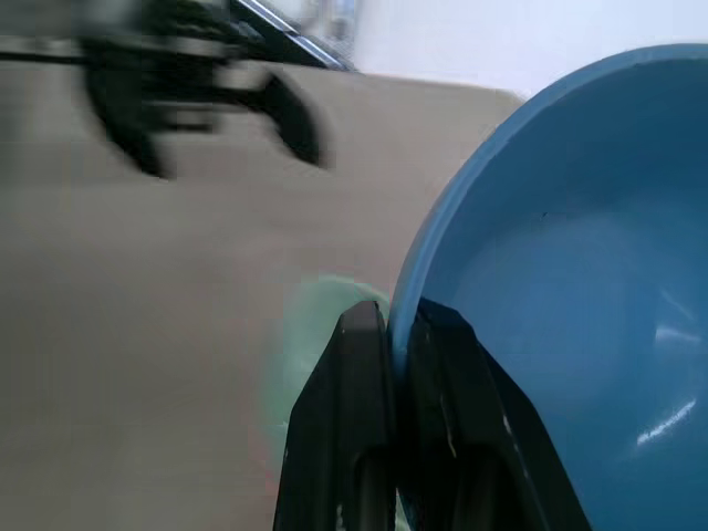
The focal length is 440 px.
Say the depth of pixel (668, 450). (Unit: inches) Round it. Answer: about 5 inches
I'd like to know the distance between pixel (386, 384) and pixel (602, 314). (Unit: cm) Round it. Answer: about 10 centimetres
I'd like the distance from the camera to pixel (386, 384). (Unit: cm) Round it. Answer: about 7 centimetres
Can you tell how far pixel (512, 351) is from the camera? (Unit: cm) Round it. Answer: about 12 centimetres
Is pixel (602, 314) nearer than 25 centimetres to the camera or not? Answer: yes
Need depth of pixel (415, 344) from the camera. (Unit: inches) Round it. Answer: about 3 inches
